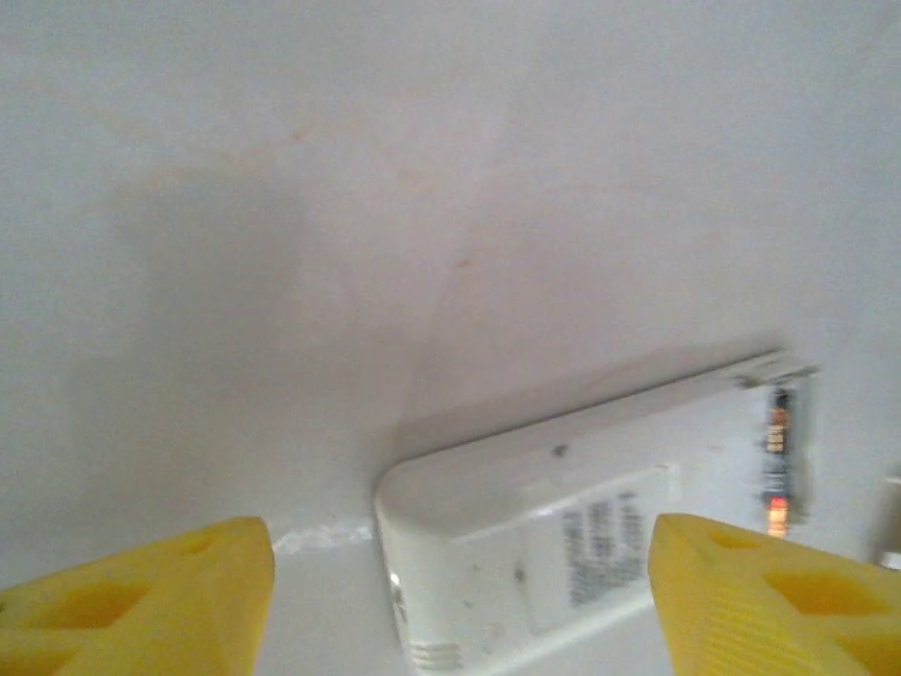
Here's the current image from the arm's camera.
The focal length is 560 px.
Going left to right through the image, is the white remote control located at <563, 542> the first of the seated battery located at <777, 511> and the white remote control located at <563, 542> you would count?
Yes.

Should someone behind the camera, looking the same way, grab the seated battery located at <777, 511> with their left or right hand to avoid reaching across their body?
Right.

